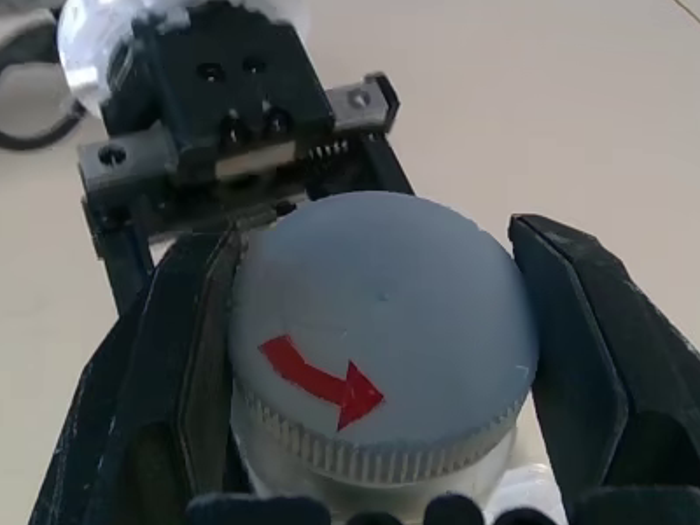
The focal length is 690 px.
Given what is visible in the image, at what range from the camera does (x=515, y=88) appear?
1.708 ft

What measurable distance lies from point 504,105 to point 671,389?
446mm

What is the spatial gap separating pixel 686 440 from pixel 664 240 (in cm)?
39.0

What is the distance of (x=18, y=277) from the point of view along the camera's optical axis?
35.4cm

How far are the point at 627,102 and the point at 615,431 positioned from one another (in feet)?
1.63

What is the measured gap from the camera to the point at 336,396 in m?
0.10

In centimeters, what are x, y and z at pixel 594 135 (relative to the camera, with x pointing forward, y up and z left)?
(49.4, 9.1, -17.3)

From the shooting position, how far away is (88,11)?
151 millimetres

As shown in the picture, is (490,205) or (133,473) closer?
(133,473)

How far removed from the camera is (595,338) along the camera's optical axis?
94mm

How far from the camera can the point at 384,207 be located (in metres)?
0.13

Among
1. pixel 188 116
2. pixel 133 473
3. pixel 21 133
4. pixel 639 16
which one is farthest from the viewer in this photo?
pixel 639 16

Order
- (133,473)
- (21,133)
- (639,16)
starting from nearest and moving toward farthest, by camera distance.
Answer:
1. (133,473)
2. (21,133)
3. (639,16)

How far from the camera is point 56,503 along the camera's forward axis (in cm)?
7.2

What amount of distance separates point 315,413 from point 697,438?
49 millimetres

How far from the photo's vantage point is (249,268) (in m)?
0.12

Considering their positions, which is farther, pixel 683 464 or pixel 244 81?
pixel 244 81

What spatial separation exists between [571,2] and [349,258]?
59.2cm

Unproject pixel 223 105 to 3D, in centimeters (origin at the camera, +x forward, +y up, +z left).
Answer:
(14.0, 3.2, 2.6)

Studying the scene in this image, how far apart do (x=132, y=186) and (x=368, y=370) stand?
0.222 feet

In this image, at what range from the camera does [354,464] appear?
0.331 feet

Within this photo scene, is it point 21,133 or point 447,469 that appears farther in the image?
point 21,133

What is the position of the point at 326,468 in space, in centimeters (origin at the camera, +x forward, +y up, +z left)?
(10.3, -2.9, 0.4)
